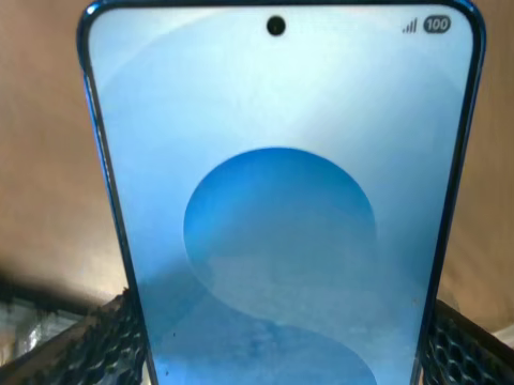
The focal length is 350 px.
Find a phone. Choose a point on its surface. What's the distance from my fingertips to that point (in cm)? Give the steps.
Where the fingertips would meet: pixel (285, 316), depth ~ 9.5 cm
Phone: pixel (281, 107), depth ~ 6.8 cm
Forward = object depth - fingertip depth = 6.8 - 9.5 = -2.7 cm
Right of the fingertips ~ -0.1 cm
Down from the fingertips ~ -5.0 cm
Distance = sqrt(forward**2 + right**2 + down**2) = sqrt((-2.7)**2 + (-0.1)**2 + (-5.0)**2) = 5.7 cm
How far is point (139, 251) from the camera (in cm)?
8.0
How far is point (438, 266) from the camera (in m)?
0.08
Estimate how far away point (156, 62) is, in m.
0.07
